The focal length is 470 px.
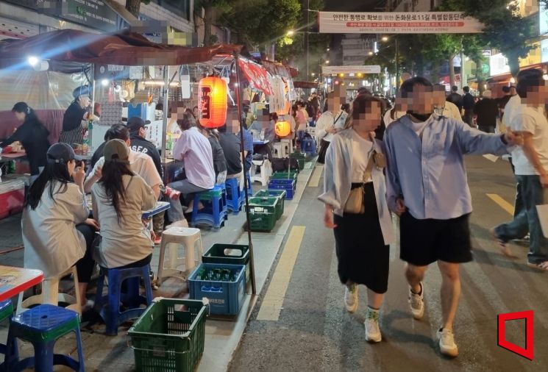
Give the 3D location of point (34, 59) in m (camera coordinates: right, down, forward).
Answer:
(-3.47, -1.83, 6.88)

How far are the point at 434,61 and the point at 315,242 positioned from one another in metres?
31.2

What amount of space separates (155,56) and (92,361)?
3.67 metres

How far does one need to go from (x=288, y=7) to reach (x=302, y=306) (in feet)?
82.7

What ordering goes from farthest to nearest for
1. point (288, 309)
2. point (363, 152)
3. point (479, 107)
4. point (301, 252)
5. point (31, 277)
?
1. point (479, 107)
2. point (301, 252)
3. point (288, 309)
4. point (363, 152)
5. point (31, 277)

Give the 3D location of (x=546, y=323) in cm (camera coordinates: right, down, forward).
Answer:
(250, 127, 436)

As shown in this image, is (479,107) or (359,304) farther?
(479,107)

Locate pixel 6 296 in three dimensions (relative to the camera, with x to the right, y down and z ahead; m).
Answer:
(-1.56, 0.65, 2.78)

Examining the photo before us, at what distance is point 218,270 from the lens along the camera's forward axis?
4.95 metres

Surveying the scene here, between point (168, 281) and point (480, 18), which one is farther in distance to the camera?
point (480, 18)

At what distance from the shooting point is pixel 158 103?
12664 mm

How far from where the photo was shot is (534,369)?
11.9 ft

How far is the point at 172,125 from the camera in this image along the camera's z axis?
32.2ft

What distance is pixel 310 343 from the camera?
409cm

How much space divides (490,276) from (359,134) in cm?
291

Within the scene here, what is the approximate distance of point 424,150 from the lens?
3.66 meters

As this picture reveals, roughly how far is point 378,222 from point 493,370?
4.62 feet

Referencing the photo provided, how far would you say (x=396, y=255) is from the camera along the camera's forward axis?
648 cm

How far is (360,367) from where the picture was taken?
371 centimetres

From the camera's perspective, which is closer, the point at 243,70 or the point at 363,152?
the point at 363,152

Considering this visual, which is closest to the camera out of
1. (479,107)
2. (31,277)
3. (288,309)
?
(31,277)

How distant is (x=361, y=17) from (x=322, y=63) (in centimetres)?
4988

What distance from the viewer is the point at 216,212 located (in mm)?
7746
